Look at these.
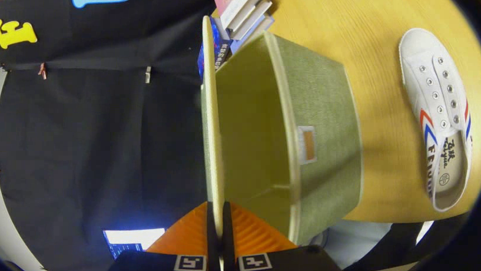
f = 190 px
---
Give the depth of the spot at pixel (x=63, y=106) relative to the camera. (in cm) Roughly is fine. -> About 74 cm from the camera.
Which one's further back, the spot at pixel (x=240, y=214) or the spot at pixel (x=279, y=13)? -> That's the spot at pixel (x=279, y=13).
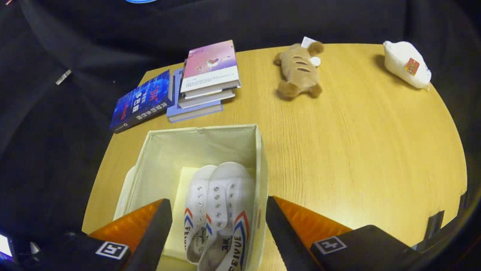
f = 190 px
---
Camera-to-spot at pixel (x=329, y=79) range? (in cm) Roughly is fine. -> About 53 cm.
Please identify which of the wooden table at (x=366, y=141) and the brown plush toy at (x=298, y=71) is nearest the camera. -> That's the wooden table.
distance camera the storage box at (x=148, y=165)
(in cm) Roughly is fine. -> I'd estimate 31 cm.
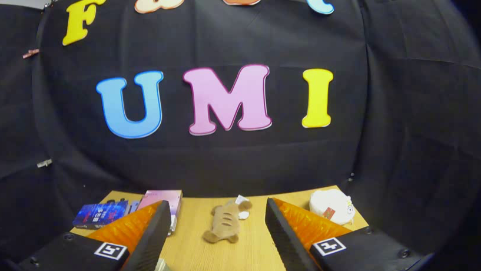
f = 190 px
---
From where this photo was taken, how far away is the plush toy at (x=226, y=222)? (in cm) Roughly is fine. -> I'd say 59 cm.
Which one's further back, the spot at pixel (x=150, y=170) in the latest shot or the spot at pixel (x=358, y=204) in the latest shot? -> The spot at pixel (x=358, y=204) in the latest shot is the farther one.
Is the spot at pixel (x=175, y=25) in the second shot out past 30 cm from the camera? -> Yes
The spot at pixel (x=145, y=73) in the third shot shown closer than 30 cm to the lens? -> No
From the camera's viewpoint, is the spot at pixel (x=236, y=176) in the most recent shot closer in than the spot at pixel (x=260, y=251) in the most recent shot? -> No
